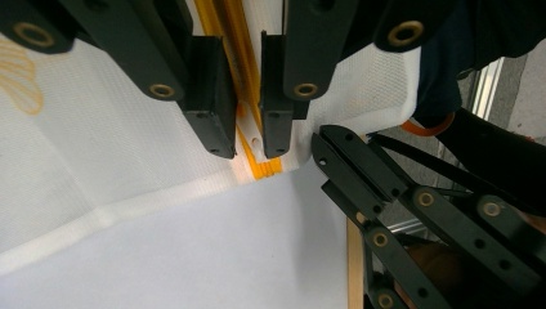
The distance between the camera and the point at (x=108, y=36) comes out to 2.0in.
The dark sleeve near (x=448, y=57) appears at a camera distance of 7.6in.
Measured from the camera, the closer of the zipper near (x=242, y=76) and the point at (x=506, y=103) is the zipper near (x=242, y=76).
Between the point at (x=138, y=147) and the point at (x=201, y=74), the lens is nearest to the point at (x=201, y=74).
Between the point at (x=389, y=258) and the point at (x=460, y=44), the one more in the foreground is the point at (x=389, y=258).
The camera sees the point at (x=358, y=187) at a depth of 4.2in.
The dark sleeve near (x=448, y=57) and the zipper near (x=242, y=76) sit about 6.8in from each other.
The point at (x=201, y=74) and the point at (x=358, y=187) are 2.8in apart.
